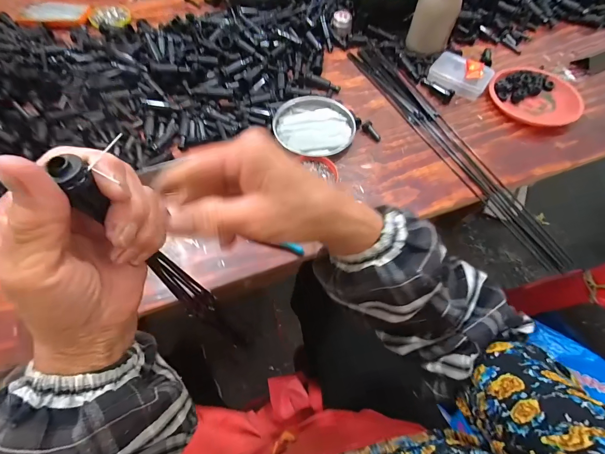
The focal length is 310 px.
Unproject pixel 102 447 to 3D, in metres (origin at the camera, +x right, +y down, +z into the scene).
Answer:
(-0.119, 0.131, 0.183)

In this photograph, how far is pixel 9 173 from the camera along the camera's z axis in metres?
0.123

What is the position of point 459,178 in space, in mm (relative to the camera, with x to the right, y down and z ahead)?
(249, -78, 490)

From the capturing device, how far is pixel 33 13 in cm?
68.1

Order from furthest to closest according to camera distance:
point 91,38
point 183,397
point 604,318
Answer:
point 604,318 → point 91,38 → point 183,397

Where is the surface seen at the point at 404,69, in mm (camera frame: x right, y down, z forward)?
(200, -310, 605)

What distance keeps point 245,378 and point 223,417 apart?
0.598 m

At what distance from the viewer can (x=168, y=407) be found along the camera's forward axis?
0.716ft

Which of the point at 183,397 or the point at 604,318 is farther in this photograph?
the point at 604,318

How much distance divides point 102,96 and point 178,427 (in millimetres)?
557

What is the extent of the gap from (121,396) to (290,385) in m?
0.450

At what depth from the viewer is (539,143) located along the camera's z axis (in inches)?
21.07

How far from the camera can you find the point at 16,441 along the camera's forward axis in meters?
0.165

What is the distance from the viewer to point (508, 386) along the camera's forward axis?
21.8cm

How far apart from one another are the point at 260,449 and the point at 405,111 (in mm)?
614

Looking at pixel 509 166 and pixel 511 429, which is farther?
pixel 509 166

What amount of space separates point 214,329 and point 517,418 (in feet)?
3.331

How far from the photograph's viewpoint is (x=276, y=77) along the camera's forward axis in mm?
581

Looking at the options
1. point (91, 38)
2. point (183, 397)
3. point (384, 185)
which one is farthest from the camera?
point (91, 38)

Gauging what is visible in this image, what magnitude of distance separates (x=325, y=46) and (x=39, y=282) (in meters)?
0.665

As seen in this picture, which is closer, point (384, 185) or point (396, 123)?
point (384, 185)

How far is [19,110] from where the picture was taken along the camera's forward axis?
1.705ft

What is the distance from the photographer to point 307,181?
0.195 metres
